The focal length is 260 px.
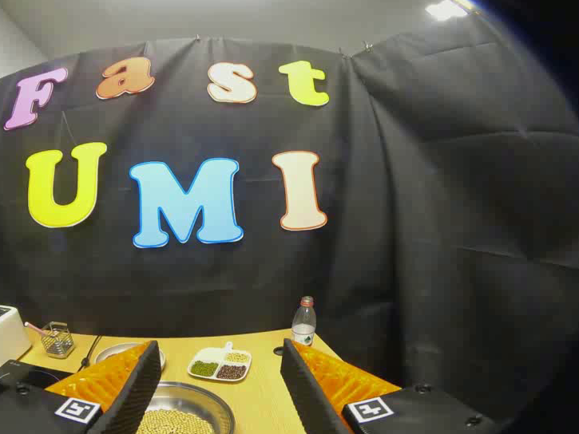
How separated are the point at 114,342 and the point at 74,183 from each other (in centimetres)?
61.9

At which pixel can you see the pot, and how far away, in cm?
[180, 430], 29.7 cm

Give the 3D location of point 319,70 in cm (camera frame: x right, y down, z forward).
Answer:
(17.9, -71.7, 95.2)

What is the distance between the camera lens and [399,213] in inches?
31.96

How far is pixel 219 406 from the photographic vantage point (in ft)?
1.128

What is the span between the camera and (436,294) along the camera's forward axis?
2.166ft

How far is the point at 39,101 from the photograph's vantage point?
0.516 meters

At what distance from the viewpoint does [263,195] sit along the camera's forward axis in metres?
0.839

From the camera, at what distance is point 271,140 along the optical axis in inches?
33.76

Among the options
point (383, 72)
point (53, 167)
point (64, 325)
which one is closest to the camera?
point (64, 325)

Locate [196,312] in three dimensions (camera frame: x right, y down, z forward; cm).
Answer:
(-29.5, 35.7, 74.5)

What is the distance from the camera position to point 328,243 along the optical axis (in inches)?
36.30

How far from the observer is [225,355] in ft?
1.976

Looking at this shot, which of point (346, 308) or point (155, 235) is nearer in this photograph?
point (155, 235)

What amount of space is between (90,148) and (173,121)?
0.298 metres

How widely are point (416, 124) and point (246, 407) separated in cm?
102.6

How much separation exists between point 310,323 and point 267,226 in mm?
384

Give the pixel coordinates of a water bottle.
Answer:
[302, 321]

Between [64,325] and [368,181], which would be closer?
[64,325]
